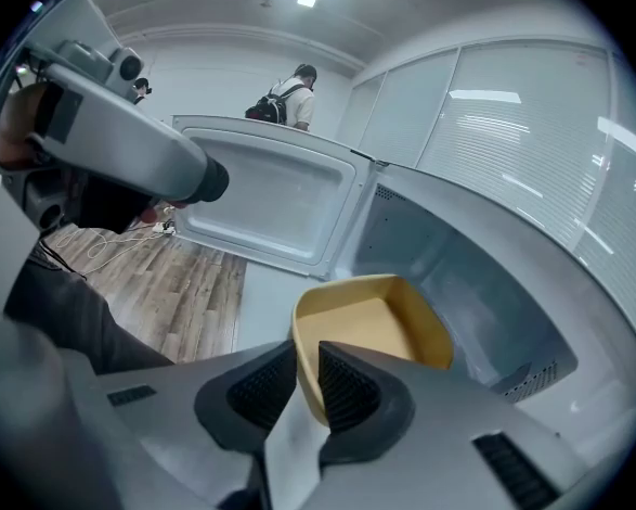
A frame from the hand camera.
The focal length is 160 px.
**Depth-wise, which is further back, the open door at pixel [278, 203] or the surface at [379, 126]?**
surface at [379, 126]

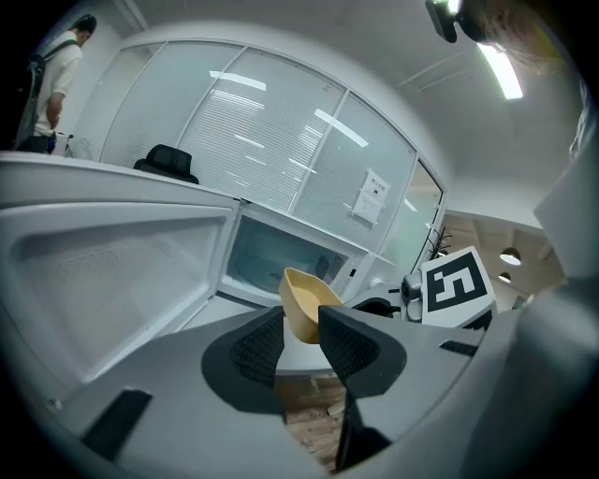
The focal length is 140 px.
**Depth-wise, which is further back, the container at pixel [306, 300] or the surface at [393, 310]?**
container at pixel [306, 300]

